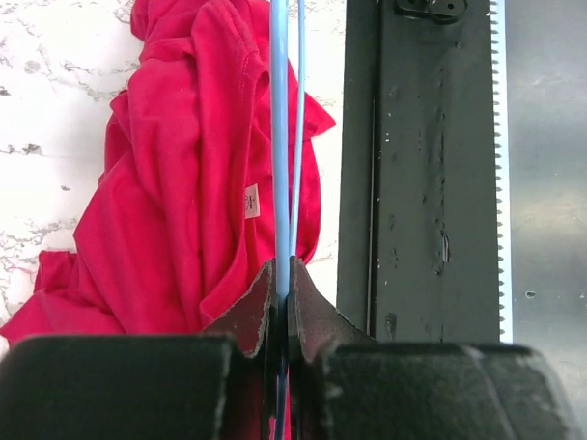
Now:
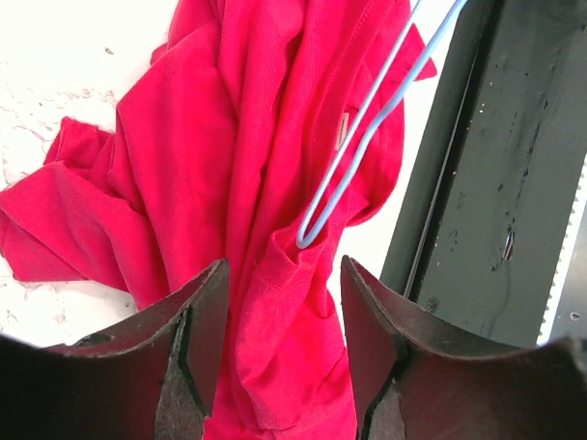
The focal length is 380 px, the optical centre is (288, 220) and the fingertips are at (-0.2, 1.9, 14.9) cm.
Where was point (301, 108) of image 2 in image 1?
[216, 194]
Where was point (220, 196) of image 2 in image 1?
[172, 282]
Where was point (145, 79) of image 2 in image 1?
[88, 210]
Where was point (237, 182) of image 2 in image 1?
[178, 270]
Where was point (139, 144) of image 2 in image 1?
[95, 261]
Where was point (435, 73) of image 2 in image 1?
[335, 123]
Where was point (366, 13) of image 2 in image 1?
[240, 102]
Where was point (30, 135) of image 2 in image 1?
[20, 272]
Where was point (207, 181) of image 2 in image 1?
[158, 274]
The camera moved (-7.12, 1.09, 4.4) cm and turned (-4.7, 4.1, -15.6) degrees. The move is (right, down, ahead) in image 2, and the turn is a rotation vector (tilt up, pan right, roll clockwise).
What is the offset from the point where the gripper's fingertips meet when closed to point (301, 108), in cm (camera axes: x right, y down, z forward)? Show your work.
Match in image 1: (216, 194)
Lens distortion: small
Corrected for the turn = (216, 194) rotated by (4.7, -4.1, 15.6) degrees = (201, 139)
Shift in x = 201 − 301 = -100 px
Pixels from centre = 201 − 288 = -87 px
Depth = (focal length × move right − pixels from centre × move ahead) ÷ shift = (380 × (-7.12) − (-87) × 4.4) ÷ (-100) = (-2705.6 − (-382.8)) ÷ (-100) = -2322.8 ÷ (-100) = 23.2 cm
Right of the camera = (x − centre x) × depth ÷ focal length = (301 − 288) × 23.2 ÷ 380 = 0.8 cm
Down from the camera = (y − centre y) × depth ÷ focal length = (108 − 220) × 23.2 ÷ 380 = -6.8 cm
Offset = (right, down, depth) − fingertips = (0.8, -6.8, 23.2) − (-0.2, 1.9, 14.9) = (1.0, -8.7, 8.3) cm
Between the fingers? no
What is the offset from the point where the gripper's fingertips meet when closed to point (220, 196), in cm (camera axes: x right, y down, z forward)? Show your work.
Match in image 1: (172, 282)
Lens distortion: small
Corrected for the turn = (172, 282) rotated by (4.7, -4.1, 15.6) degrees = (134, 214)
Shift in x = 134 − 220 = -86 px
Pixels from centre = 134 − 288 = -154 px
Depth = (focal length × move right − pixels from centre × move ahead) ÷ shift = (380 × (-7.12) − (-154) × 4.4) ÷ (-86) = (-2705.6 − (-677.6)) ÷ (-86) = -2028 ÷ (-86) = 23.6 cm
Right of the camera = (x − centre x) × depth ÷ focal length = (220 − 288) × 23.6 ÷ 380 = -4.2 cm
Down from the camera = (y − centre y) × depth ÷ focal length = (196 − 220) × 23.6 ÷ 380 = -1.5 cm
Offset = (right, down, depth) − fingertips = (-4.2, -1.5, 23.6) − (-0.2, 1.9, 14.9) = (-4.0, -3.4, 8.7) cm
Between the fingers? no
